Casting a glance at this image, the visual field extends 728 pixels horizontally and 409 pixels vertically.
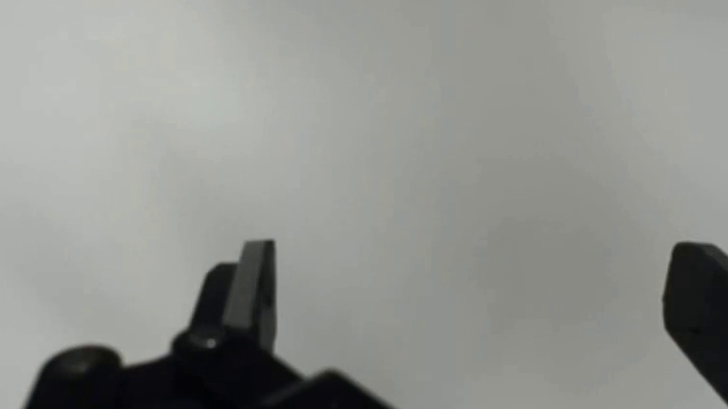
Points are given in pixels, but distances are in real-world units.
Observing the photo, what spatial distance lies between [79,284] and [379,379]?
0.17 meters

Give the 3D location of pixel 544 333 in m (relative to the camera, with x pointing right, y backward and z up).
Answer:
(0.098, -0.397, -0.071)

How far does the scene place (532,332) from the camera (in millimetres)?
396

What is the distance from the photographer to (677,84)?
0.38 meters

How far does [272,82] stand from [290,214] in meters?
0.07

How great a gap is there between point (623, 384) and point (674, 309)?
0.890 ft

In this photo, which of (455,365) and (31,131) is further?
(455,365)

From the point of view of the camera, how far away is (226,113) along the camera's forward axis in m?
0.36

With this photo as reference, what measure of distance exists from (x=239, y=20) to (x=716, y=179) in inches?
10.50

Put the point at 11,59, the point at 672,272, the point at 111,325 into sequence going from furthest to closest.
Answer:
the point at 111,325
the point at 11,59
the point at 672,272

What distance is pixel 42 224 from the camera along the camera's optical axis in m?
0.35

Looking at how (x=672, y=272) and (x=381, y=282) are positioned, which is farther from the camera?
(x=381, y=282)

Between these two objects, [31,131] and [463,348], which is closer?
[31,131]

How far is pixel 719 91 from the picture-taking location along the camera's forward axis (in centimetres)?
38.3

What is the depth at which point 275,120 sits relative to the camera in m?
0.36

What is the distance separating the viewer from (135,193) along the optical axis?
0.36 m

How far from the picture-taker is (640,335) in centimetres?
40.3

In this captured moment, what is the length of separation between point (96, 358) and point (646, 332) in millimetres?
359

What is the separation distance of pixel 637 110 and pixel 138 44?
10.19 inches

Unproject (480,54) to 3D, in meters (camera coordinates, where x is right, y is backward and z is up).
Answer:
(0.060, -0.366, 0.077)

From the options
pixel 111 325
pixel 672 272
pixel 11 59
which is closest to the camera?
pixel 672 272

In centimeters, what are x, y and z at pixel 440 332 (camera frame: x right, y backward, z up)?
(4.1, -39.0, -7.0)

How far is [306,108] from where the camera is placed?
361 mm
